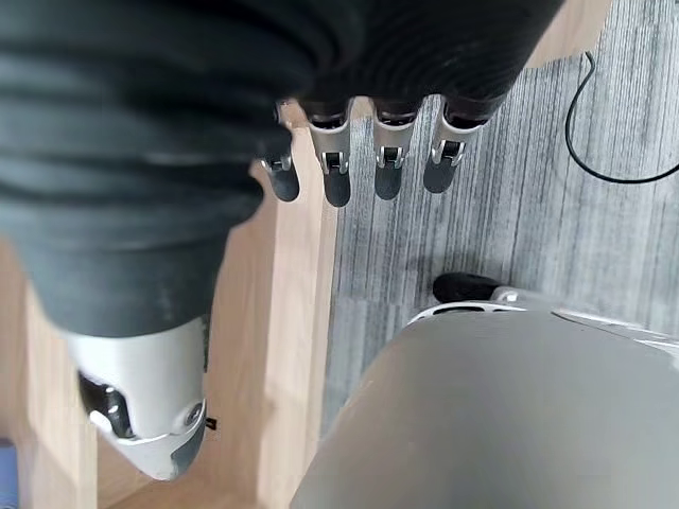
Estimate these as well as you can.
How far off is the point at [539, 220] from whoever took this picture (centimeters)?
54.2 centimeters
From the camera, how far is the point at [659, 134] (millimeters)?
480 millimeters
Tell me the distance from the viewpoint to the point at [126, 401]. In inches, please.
2.4 inches
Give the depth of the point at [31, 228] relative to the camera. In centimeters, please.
3.9 centimeters
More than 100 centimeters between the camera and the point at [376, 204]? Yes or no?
no
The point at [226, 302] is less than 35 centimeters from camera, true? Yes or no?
no
